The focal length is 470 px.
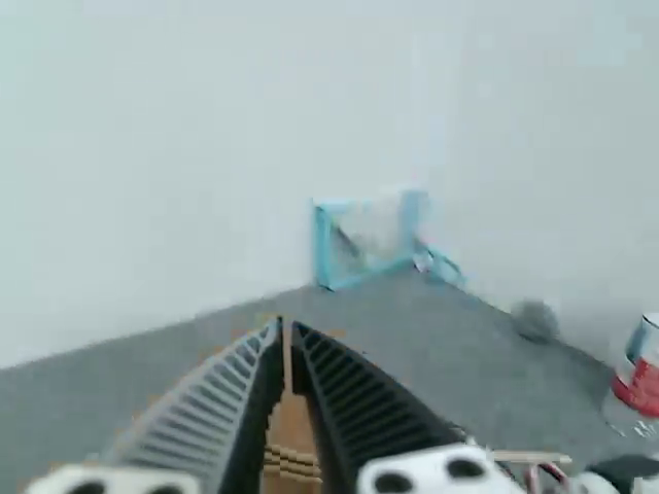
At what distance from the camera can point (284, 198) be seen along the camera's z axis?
0.621 m

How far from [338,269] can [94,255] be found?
339 millimetres

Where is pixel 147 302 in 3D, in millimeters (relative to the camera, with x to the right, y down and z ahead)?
(-205, 71, 562)

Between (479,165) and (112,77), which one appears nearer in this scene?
(112,77)

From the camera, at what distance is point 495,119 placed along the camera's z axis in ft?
2.152

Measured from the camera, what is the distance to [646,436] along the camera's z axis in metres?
0.465

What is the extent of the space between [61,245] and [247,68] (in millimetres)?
270

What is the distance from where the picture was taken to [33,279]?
473 mm

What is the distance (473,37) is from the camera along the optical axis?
0.657 m

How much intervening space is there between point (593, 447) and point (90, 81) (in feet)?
1.973

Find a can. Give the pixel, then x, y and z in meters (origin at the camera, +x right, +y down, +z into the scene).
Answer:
(638, 384), at (0.306, 0.136, 0.448)

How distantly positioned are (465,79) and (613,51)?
0.632ft

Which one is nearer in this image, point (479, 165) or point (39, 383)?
point (39, 383)

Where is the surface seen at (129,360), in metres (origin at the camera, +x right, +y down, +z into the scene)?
(-0.205, 0.127, 0.506)

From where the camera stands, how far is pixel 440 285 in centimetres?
72.3

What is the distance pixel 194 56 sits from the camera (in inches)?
18.86

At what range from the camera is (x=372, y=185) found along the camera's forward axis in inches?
27.82
